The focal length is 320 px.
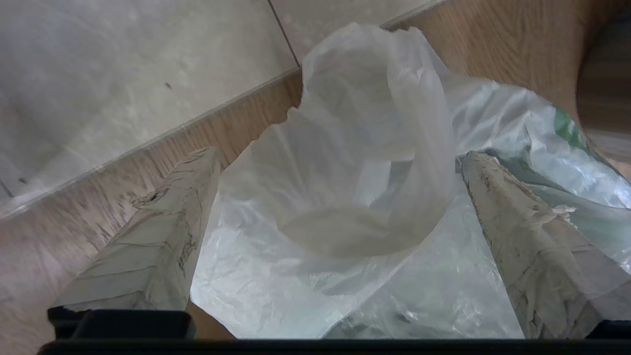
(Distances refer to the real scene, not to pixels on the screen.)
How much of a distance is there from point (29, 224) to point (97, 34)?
352mm

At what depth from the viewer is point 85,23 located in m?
0.448

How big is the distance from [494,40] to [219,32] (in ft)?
1.201

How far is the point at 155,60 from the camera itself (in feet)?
1.487

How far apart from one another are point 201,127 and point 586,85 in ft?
1.717

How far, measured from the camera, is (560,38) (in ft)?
1.328

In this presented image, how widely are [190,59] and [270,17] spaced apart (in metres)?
0.127

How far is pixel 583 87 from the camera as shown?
40.9cm

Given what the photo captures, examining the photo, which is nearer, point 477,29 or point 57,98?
point 477,29

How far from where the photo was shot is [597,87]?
1.283 feet

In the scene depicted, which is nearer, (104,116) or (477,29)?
(477,29)

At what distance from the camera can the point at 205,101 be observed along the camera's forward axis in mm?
464

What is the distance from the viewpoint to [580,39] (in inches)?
15.87

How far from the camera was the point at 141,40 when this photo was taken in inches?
17.63

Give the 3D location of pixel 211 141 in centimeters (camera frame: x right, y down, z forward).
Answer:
(-15.8, -5.7, 47.9)

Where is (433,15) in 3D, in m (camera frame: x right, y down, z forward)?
(0.150, -0.213, 0.410)

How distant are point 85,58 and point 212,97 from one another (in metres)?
0.196

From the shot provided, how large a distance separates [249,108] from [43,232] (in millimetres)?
433

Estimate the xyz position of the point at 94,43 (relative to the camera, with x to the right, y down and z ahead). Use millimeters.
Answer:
(-319, -196, 454)

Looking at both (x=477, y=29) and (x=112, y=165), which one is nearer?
(x=477, y=29)

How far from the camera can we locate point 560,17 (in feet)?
1.308
